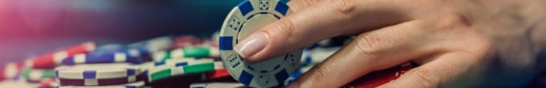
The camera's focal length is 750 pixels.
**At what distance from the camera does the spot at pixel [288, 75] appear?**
Approximately 300 mm.

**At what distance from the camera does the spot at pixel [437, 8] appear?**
Approximately 306 mm.

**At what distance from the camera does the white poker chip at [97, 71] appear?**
Approximately 338 mm.

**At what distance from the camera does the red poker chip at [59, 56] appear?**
Approximately 422 mm.

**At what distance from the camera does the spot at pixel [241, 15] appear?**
Approximately 289 mm.

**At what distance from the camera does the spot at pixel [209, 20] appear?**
Approximately 552 mm.

